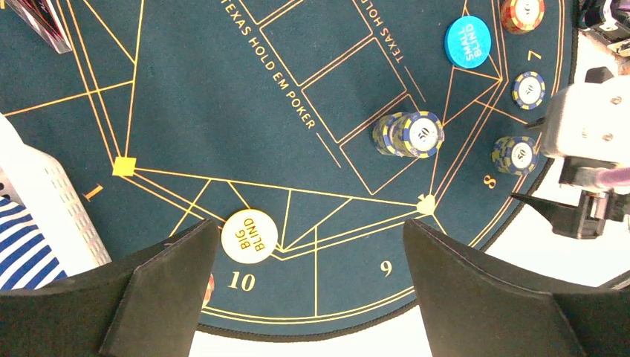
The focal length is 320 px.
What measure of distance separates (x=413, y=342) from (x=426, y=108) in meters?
0.257

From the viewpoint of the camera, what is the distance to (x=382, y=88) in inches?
12.16

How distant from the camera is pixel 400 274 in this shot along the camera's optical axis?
338 mm

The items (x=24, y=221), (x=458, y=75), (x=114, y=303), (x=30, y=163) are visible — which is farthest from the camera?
(x=458, y=75)

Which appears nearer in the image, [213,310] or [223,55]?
[223,55]

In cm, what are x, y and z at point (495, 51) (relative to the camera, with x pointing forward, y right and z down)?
(33.1, 18.8, -13.6)

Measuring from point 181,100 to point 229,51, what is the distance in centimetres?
5.9

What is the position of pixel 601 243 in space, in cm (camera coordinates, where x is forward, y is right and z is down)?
(40.2, 36.3, 7.8)

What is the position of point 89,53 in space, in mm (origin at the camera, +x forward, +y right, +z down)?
(251, -181, -102)

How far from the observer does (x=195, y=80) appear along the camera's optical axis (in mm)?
271

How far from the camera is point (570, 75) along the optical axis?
1.162ft

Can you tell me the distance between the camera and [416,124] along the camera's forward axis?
27.4 cm

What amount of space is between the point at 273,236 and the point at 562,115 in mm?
233

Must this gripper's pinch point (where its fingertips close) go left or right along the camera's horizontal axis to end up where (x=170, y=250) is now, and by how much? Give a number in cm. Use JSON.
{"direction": "left", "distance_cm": 4.4}

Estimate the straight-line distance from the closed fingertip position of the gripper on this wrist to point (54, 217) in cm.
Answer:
14.3

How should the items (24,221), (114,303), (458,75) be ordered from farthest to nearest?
1. (458,75)
2. (24,221)
3. (114,303)

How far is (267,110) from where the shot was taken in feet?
0.943

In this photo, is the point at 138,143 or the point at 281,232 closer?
the point at 138,143

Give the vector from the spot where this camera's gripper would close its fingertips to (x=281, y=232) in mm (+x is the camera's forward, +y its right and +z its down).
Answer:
(155, -31, 29)

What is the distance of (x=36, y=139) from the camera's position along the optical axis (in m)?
0.251

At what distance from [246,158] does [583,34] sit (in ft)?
1.305

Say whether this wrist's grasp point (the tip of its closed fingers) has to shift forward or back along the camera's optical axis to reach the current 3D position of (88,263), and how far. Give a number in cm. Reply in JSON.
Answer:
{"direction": "forward", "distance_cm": 3.5}

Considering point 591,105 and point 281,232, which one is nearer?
point 591,105

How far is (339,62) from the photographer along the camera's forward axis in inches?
11.67

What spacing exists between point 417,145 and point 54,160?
0.291 meters

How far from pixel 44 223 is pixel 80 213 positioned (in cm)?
8.1

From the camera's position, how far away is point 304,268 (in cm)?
31.4
